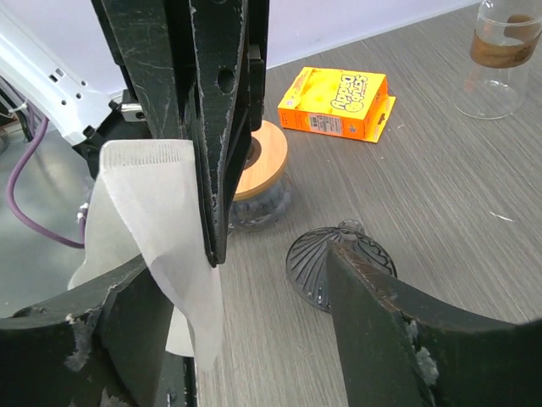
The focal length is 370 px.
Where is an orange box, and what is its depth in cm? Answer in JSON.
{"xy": [335, 103], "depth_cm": 52.8}
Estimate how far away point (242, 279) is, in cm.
44.1
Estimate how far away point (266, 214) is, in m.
0.455
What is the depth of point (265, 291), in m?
0.425
